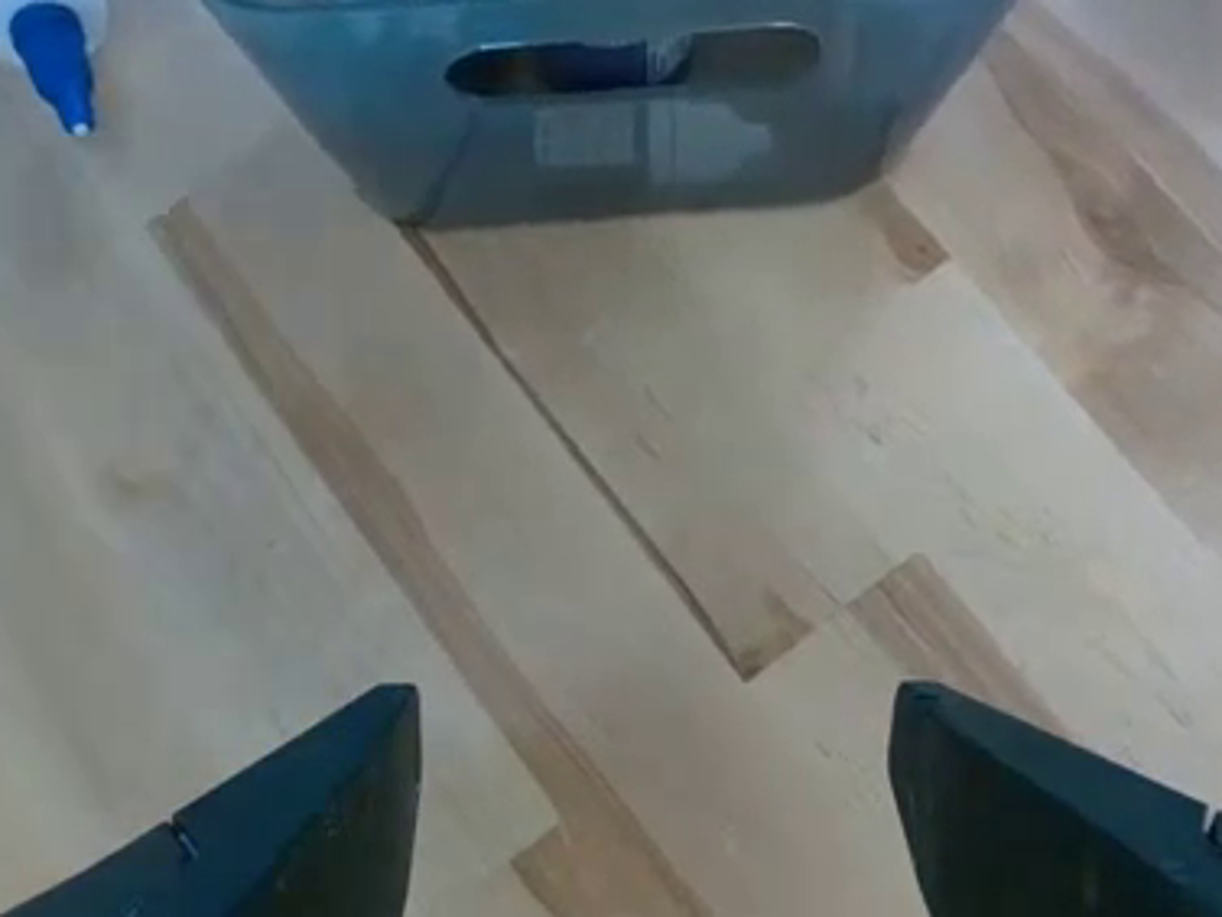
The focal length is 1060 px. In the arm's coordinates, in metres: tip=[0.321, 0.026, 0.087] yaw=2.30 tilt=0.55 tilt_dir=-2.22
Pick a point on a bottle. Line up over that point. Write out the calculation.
Bottle: at (34, 30)
Going straight down, the gripper lands at: (694, 751)
Offset right in the picture ≈ -0.131 m
Offset up in the picture ≈ 0.142 m
Picture right, in the arm's axes = (cos(yaw), sin(yaw)) = (cos(2.30), sin(2.30)) = (-0.666, 0.746)
Picture up, in the arm's axes = (-sin(yaw), cos(yaw)) = (-0.746, -0.666)
Move = offset right × picture right + offset up × picture up = -0.131 × (-0.666, 0.746) + 0.142 × (-0.746, -0.666) = (-0.019, -0.192) m
New position = tip + move = (0.321, 0.026) + (-0.019, -0.192) = (0.302, -0.166) m
Length of the move = √((-0.019)² + (-0.192)²) = 0.193 m
Lined up before the move (within 0.02 m)? 0.193 ≥ 0.02, so no
